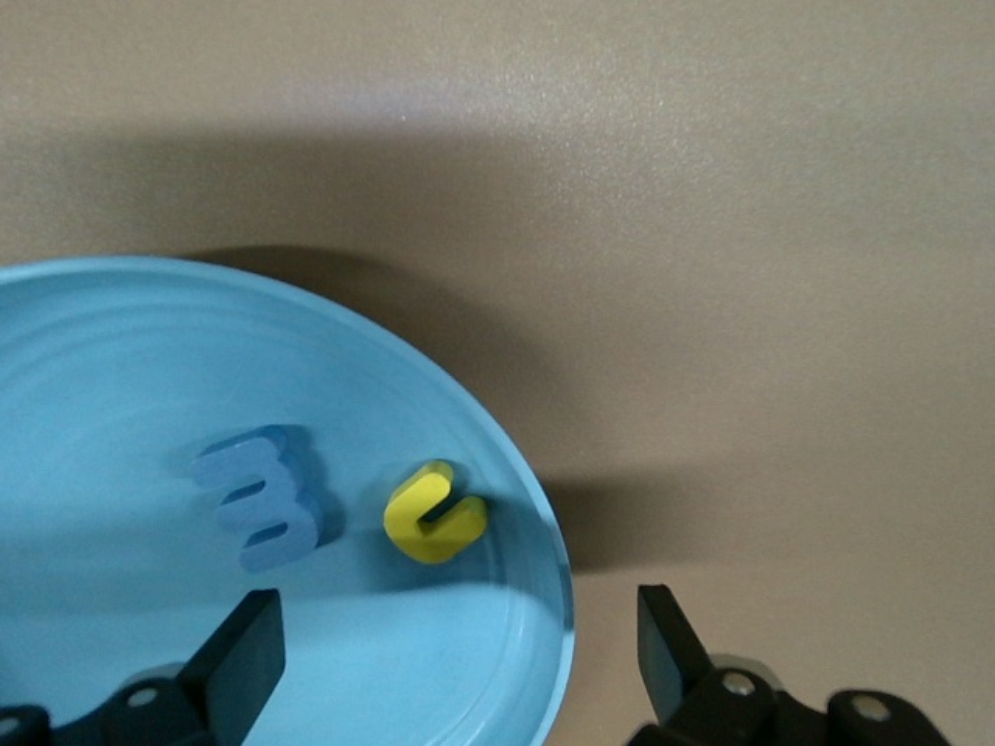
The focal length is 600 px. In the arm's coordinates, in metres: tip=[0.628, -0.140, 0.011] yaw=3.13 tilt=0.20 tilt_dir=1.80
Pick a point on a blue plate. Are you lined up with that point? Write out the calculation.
Blue plate: pixel (140, 361)
Where the gripper would land: (461, 572)
Offset right in the picture ~ -0.079 m
Offset up in the picture ~ 0.066 m
Picture right, in the arm's axes = (cos(yaw), sin(yaw)) = (cos(3.13), sin(3.13)) = (-1.000, 0.012)
Picture up, in the arm's axes = (-sin(yaw), cos(yaw)) = (-0.012, -1.000)
Move = offset right * picture right + offset up * picture up = -0.079 * (-1.000, 0.012) + 0.066 * (-0.012, -1.000) = (0.078, -0.067) m
Target = tip + move = (0.628, -0.140) + (0.078, -0.067) = (0.706, -0.207) m
Length of the move = sqrt(0.078**2 + (-0.067)**2) = 0.103 m
Lined up (within 0.02 m)? 0.103 >= 0.02, so no
